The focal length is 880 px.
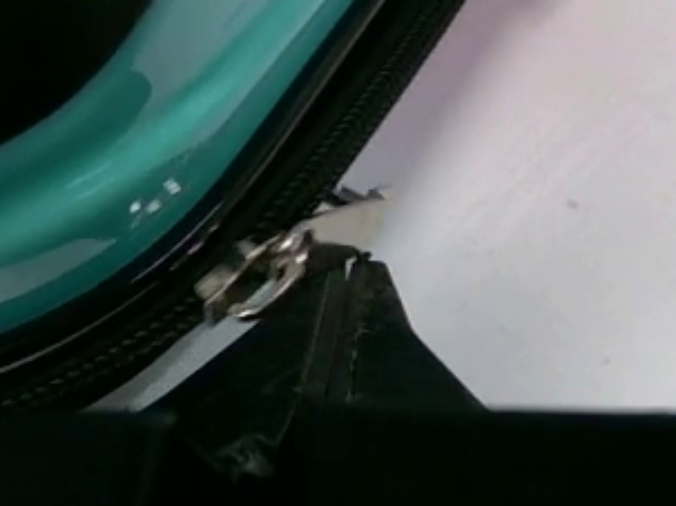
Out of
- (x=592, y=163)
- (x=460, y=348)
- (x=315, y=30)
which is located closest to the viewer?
(x=315, y=30)

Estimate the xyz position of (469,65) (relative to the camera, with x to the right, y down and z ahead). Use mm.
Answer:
(45, -64, 295)

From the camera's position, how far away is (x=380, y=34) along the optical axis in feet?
0.43

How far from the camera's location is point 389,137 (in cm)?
27.4

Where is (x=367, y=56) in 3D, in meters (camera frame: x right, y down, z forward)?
(0.004, -0.029, 0.128)

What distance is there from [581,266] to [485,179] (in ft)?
0.13

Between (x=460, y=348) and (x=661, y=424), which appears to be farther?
(x=460, y=348)

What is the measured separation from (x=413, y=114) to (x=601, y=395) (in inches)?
4.09

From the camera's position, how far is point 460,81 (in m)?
0.29

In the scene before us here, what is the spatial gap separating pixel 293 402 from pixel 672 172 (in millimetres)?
248

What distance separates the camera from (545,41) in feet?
1.01

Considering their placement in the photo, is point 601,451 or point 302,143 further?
point 302,143

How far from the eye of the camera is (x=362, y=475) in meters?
0.03

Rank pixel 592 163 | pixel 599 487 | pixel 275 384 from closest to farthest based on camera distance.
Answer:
pixel 599 487, pixel 275 384, pixel 592 163

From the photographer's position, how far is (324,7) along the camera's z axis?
11.5 cm

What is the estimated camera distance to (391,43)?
13.1 cm

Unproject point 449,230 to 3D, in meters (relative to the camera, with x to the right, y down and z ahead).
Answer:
(0.034, -0.007, 0.266)

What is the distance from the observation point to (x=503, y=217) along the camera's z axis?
0.895 ft

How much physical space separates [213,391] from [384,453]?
5.7 cm

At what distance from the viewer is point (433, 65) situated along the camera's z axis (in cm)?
29.1

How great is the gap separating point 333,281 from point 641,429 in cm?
9.6

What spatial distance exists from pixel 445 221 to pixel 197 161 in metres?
0.17
